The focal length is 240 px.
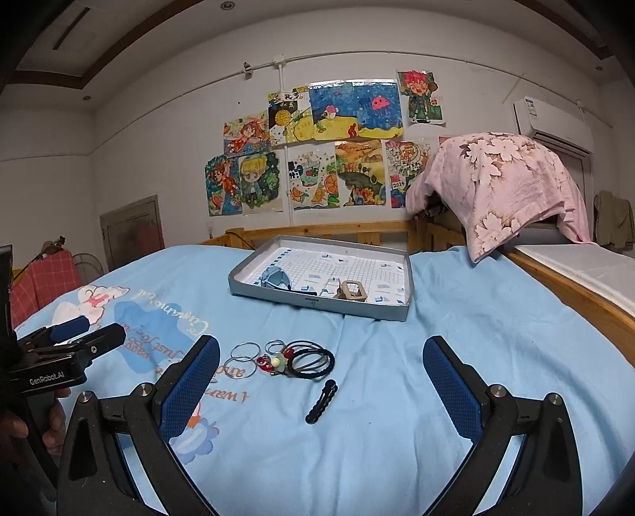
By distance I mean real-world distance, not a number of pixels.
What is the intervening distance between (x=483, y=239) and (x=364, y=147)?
949mm

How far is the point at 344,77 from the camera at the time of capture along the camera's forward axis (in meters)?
1.072

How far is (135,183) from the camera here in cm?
143.4

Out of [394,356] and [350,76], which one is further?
[350,76]

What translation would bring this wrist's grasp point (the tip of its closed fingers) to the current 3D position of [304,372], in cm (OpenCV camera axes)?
(-1.9, 9.0, 14.8)

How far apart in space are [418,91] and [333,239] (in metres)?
1.010

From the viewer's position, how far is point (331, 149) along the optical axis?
121.0 cm

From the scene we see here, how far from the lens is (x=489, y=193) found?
0.455m

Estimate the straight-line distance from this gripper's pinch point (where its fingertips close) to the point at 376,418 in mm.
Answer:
136

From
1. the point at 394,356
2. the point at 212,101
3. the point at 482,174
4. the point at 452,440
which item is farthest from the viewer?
the point at 212,101

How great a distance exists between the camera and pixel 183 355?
0.315 meters

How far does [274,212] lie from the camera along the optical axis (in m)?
1.359

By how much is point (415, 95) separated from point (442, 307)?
127.9 centimetres

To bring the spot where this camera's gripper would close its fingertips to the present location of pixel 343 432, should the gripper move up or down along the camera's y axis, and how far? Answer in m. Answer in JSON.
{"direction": "down", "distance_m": 0.113}

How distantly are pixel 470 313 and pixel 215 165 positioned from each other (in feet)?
4.941

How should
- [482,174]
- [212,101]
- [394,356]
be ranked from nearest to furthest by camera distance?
1. [394,356]
2. [482,174]
3. [212,101]

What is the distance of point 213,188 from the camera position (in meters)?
1.365

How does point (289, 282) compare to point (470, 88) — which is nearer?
point (289, 282)

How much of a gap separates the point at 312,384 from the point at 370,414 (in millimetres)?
80

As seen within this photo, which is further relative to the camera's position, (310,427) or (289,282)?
(289,282)

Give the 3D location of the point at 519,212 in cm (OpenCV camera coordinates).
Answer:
(47.4, -12.9, 42.2)

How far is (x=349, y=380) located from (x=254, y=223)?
1275 mm

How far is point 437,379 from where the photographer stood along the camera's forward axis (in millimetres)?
86

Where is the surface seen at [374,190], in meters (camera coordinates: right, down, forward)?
(0.294, -0.413, 1.245)

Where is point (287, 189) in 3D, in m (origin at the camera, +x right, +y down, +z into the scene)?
(-0.175, -0.433, 1.309)

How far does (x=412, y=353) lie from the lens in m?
0.276

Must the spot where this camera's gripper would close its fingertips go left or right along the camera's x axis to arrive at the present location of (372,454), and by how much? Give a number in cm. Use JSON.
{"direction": "right", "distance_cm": 4.3}
